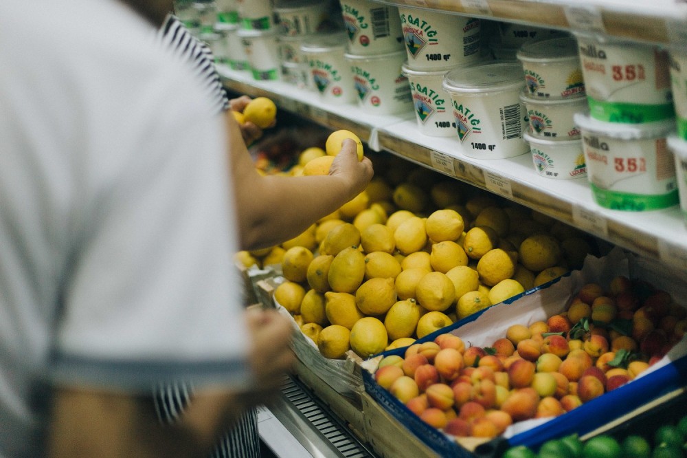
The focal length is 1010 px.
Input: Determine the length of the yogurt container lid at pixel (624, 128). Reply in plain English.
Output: Looks like 13 cm.
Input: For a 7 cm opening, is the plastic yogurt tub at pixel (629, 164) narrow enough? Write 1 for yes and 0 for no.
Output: 0
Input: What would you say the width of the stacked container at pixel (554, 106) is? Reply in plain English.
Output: 9 cm
